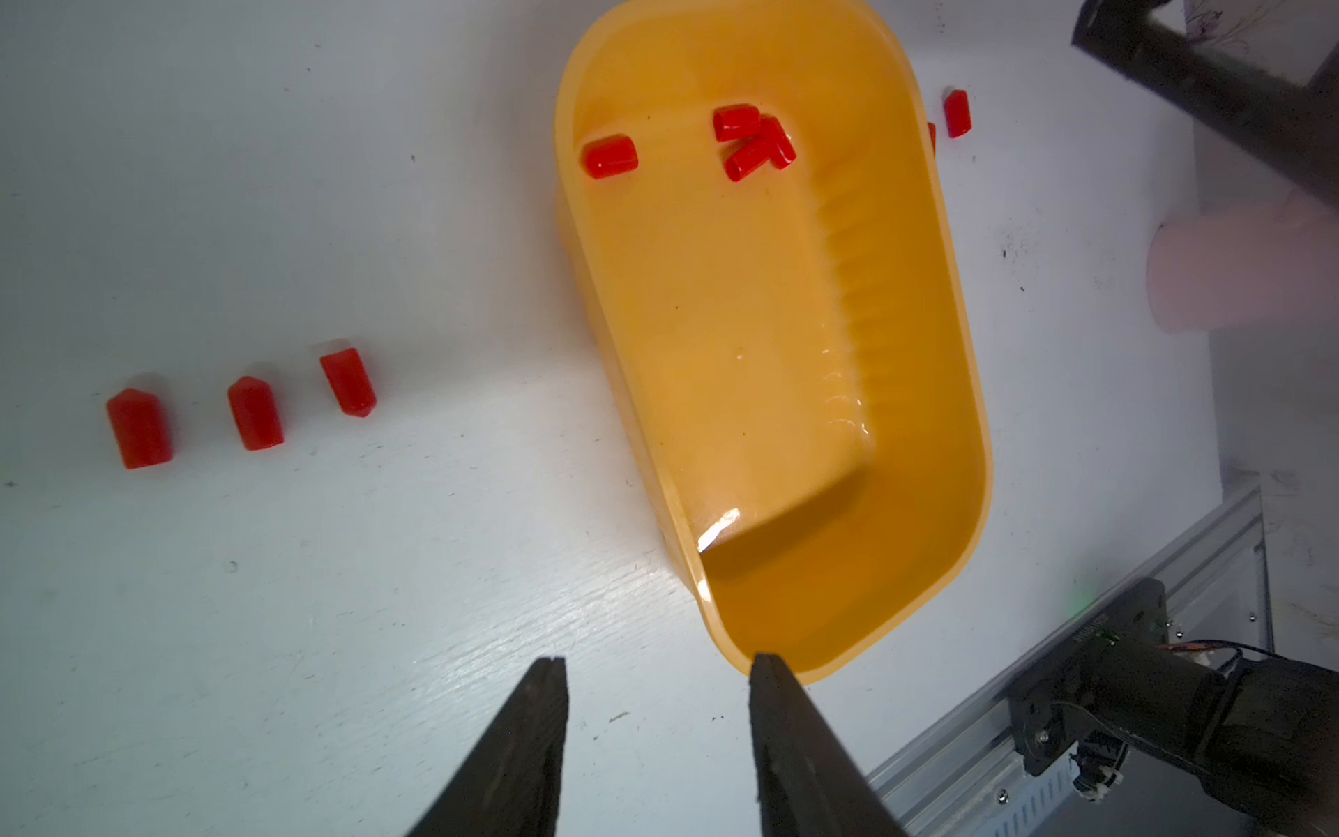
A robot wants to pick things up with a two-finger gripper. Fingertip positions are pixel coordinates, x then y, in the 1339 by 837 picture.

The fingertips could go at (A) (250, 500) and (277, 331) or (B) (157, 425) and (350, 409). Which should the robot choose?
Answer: A

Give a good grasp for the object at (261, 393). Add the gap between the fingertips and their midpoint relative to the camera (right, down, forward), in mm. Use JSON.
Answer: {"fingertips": [[202, 427], [312, 402]], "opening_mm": 33, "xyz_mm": [-145, 0, 168]}

